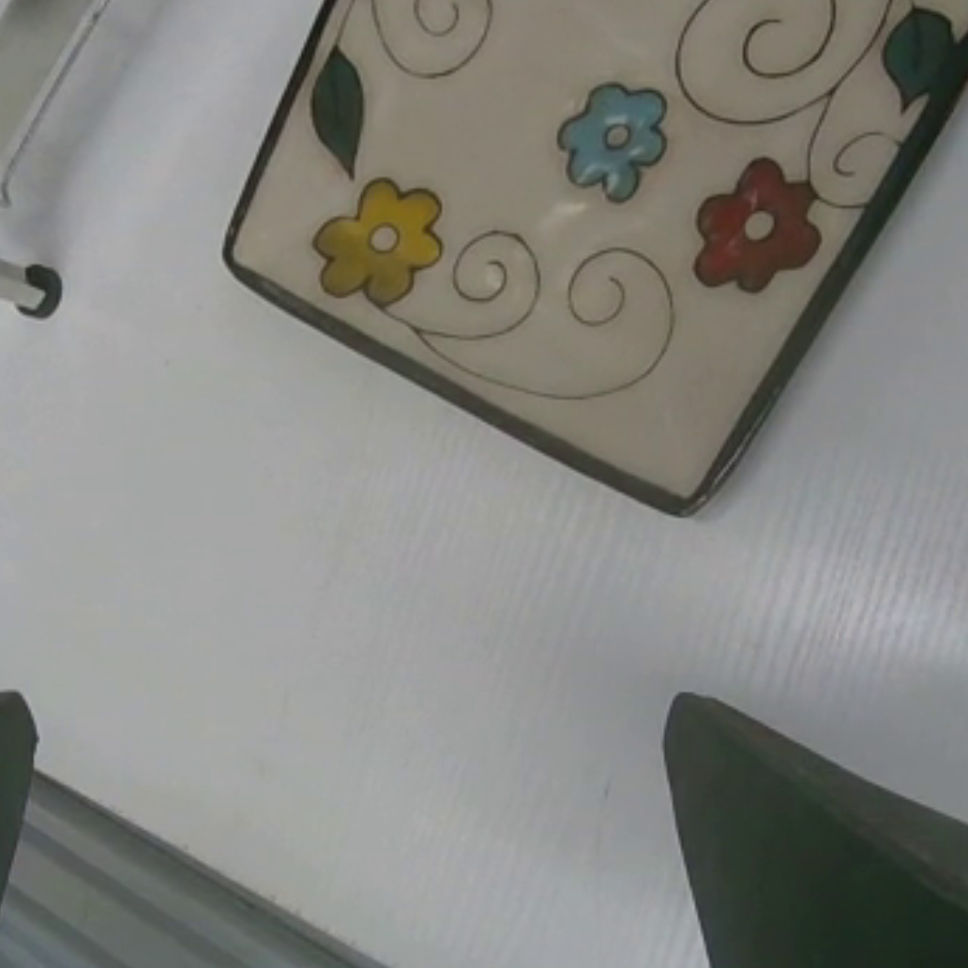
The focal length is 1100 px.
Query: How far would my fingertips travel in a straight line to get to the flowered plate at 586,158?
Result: approx. 10.5 inches
